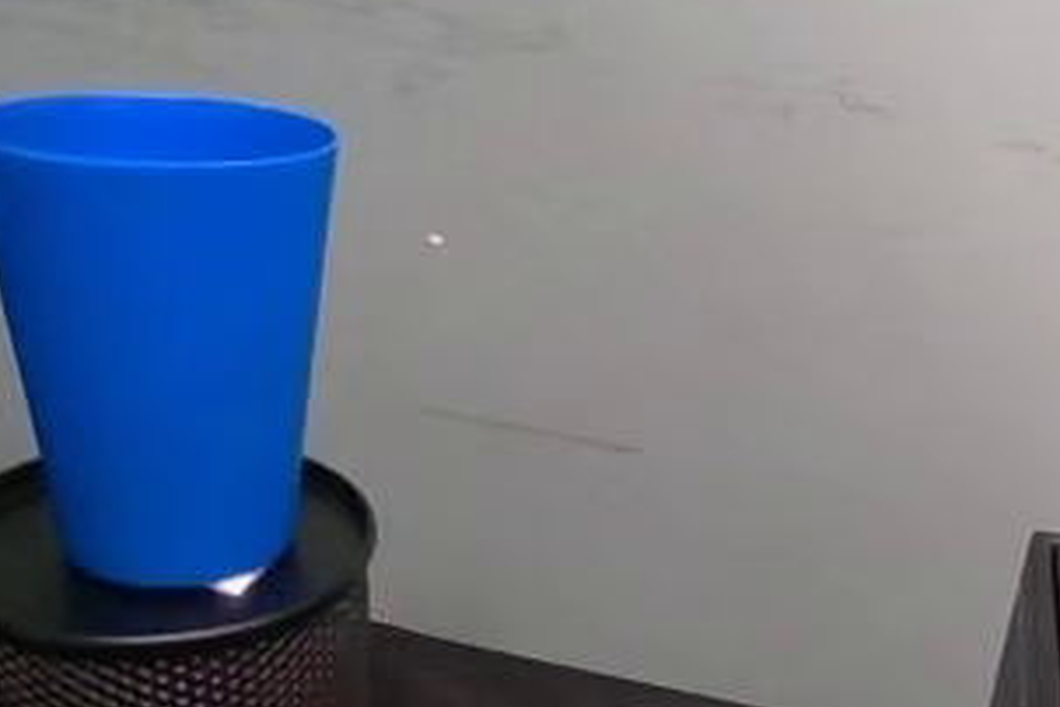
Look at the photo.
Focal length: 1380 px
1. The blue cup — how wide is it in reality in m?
0.051
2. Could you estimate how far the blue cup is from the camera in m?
0.219
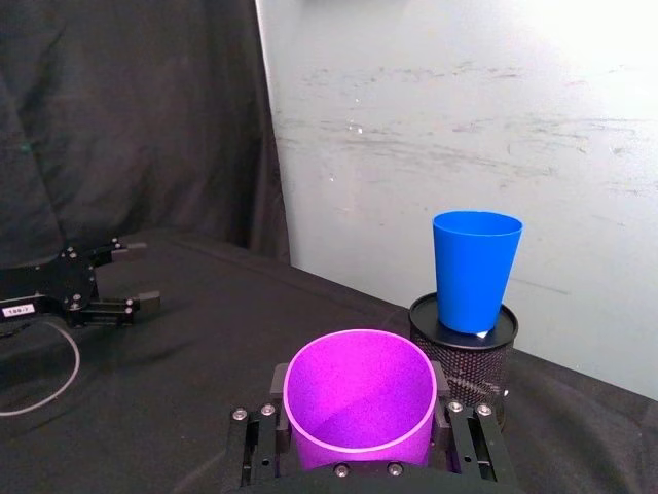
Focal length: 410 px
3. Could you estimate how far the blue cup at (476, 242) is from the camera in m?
0.270
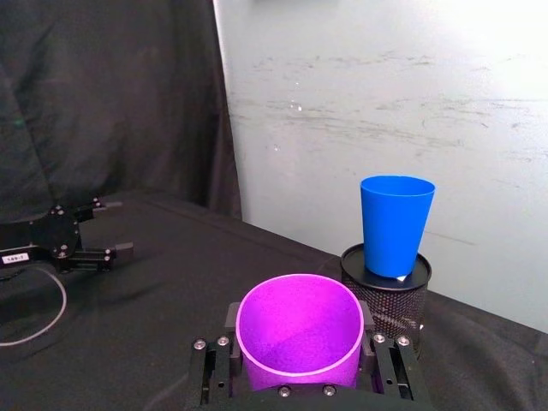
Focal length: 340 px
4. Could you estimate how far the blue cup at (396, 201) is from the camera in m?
0.270
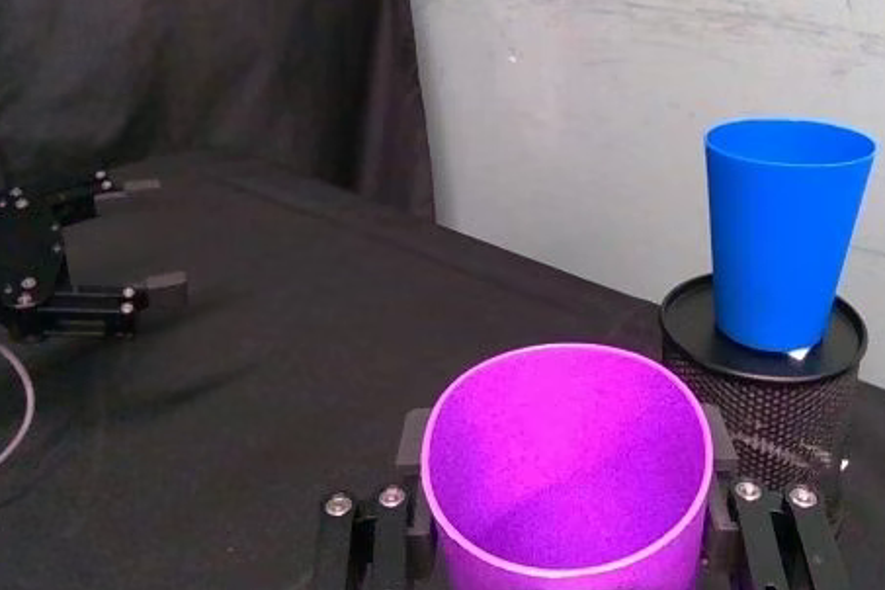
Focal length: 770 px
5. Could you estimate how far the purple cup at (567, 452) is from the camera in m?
0.166
